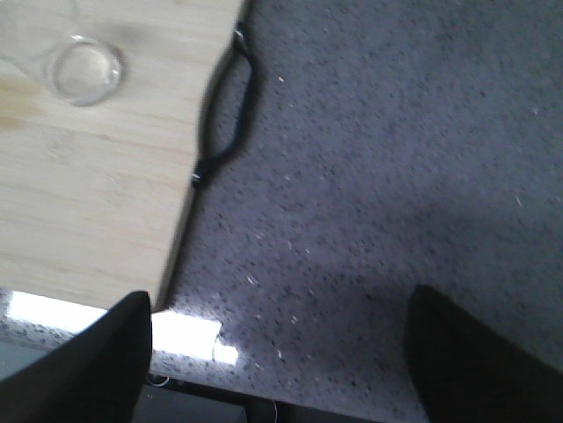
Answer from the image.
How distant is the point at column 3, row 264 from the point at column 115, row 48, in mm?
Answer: 146 mm.
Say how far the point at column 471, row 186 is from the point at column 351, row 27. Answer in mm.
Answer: 131 mm.
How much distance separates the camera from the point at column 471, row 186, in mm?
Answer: 266 mm.
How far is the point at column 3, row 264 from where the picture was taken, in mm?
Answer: 249 mm.
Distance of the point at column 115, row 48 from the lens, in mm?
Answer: 277 mm.
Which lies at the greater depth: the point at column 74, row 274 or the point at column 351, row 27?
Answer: The point at column 351, row 27.
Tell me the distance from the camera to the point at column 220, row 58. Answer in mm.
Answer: 273 mm.
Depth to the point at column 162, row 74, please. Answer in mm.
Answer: 272 mm.
